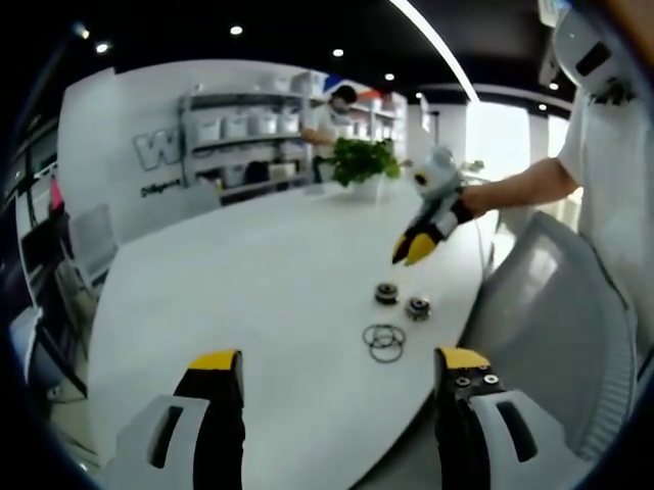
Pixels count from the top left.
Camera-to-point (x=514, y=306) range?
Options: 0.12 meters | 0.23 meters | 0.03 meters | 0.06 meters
0.23 meters
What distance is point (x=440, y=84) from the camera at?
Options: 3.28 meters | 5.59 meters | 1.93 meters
3.28 meters
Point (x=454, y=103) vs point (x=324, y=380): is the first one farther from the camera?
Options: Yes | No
Yes
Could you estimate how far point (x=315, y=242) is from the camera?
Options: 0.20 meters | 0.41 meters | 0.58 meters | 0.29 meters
0.58 meters
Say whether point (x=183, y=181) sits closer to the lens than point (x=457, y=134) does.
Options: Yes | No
Yes
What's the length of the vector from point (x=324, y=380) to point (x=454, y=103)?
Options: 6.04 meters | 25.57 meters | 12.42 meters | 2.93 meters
6.04 meters
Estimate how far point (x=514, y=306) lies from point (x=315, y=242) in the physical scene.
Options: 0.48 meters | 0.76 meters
0.48 meters
